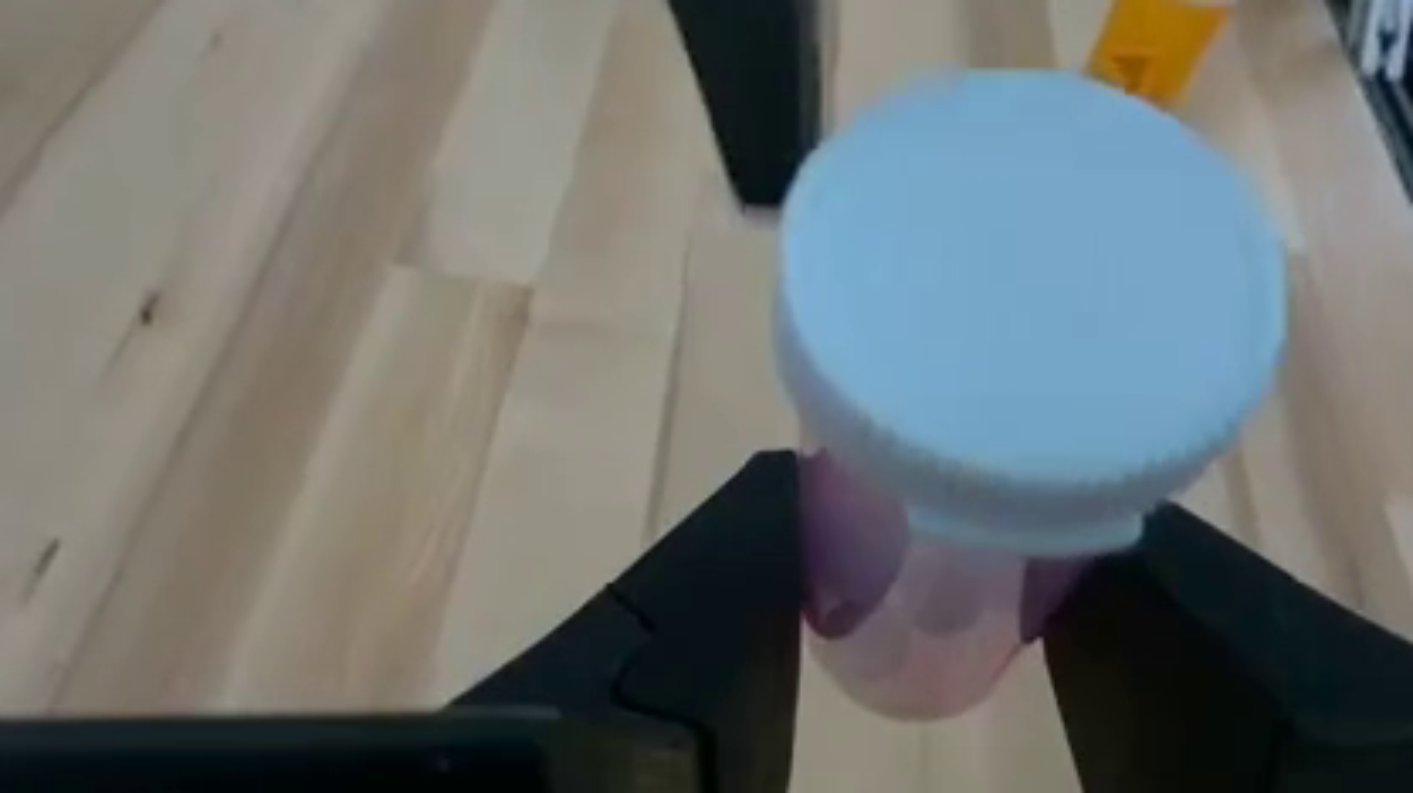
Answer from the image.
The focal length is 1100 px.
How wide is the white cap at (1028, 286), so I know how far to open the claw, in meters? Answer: 0.026 meters
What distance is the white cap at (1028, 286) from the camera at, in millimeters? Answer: 56 millimeters
